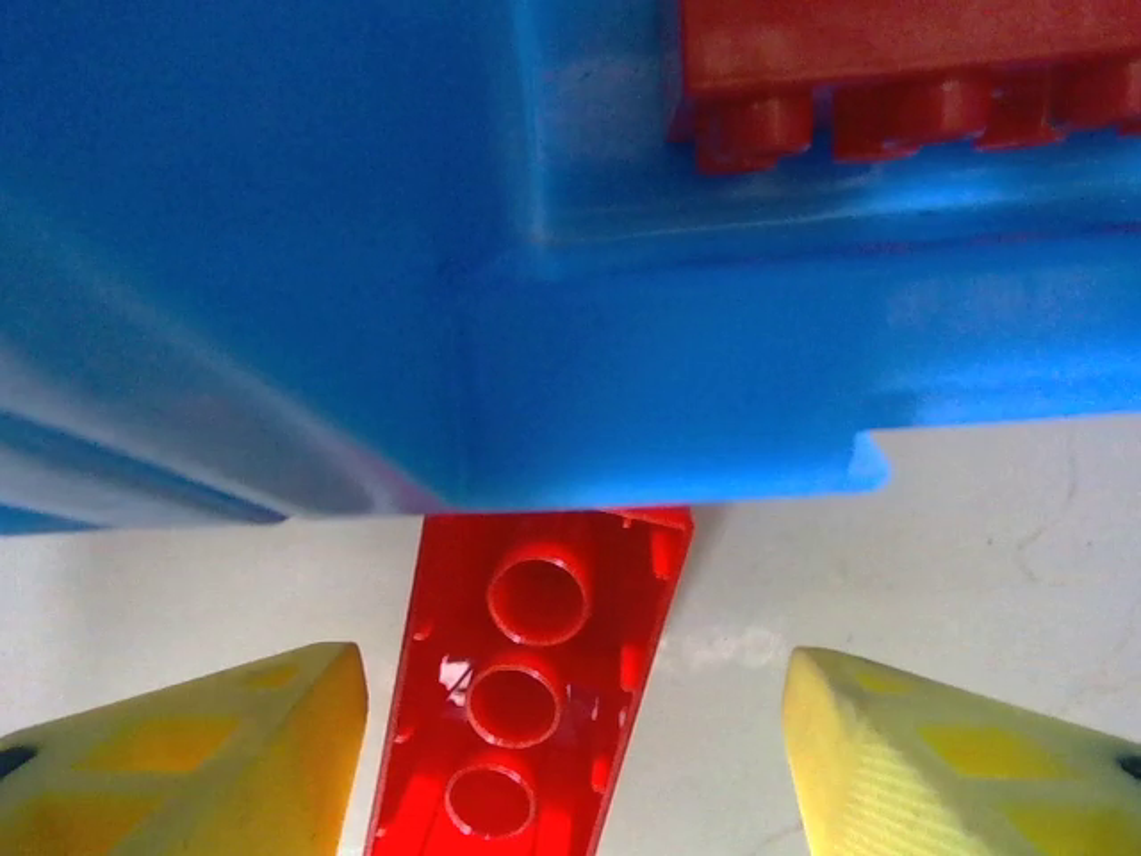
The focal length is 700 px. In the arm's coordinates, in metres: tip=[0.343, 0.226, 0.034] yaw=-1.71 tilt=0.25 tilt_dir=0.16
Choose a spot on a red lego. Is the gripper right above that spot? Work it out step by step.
Red lego: at (537, 614)
Spot straight below the gripper: (577, 678)
Gap right in the image ~ -0.005 m
Gap up in the image ~ 0.011 m
Image right, in the arm's axes = (cos(yaw), sin(yaw)) = (cos(-1.71), sin(-1.71)) = (-0.139, -0.990)
Image up, in the arm's axes = (-sin(yaw), cos(yaw)) = (0.990, -0.139)
Move = gap right * image right + gap up * image up = -0.005 * (-0.139, -0.990) + 0.011 * (0.990, -0.139) = (0.012, 0.003) m
Goal = tip + move = (0.343, 0.226) + (0.012, 0.003) = (0.355, 0.229) m
Distance to move = sqrt(0.012**2 + 0.003**2) = 0.012 m
Lined up (within 0.02 m)? 0.012 < 0.02, so yes
